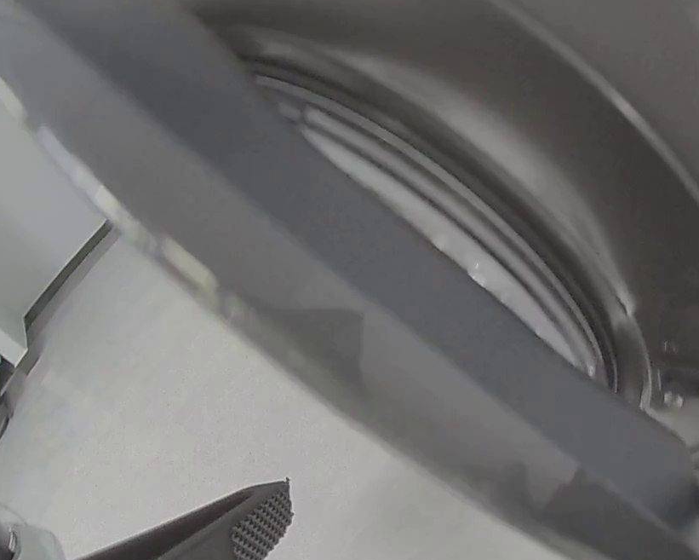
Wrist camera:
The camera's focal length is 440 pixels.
Point <140, 431> is how far from the camera? A rough figure will do. Don't use digits. One hundred thirty centimetres.
Estimate the true distance between point <134, 471> and point <345, 133>. A rough figure will do. Don't use digits. One hundred thirty-four centimetres.
How much distance separates the camera from point <573, 342>? A rough figure will do. Don't use digits. Fourteen centimetres.
Give me the range from the camera to point <134, 471>. A rough figure will do. Don't use digits. One hundred eighteen centimetres.
what is distance of point <330, 61> to the camera
A rough figure will do. Don't use digits. Eleven centimetres.
In this picture, how far from the camera is point <151, 482>? A rough figure will do. Don't use digits. One hundred eleven centimetres.
How far is point <573, 342> away from point <151, 482>? A rough figure will do. Don't use digits. One hundred twenty-four centimetres.
Point <537, 108> to point <140, 431>, how far? A rough figure will do. Don't use digits. One hundred forty-seven centimetres.
